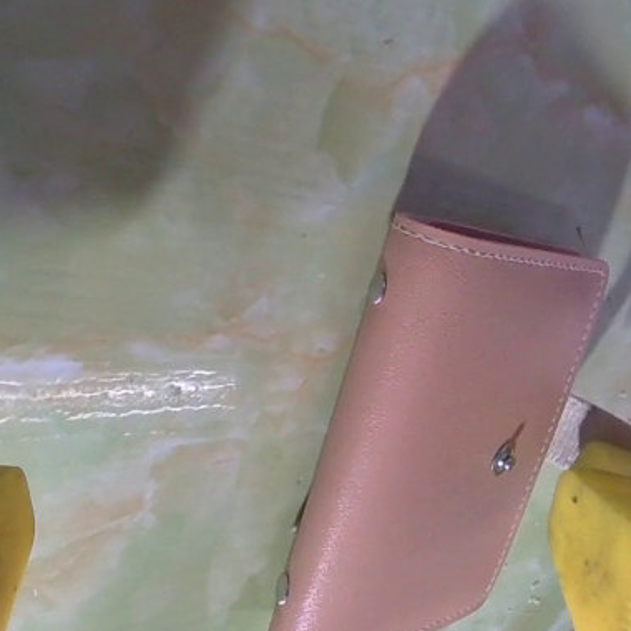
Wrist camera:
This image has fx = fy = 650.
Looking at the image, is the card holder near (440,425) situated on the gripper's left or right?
Right
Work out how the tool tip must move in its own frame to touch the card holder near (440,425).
Right: 0.033 m, then down: 0.030 m, then forward: 0.039 m
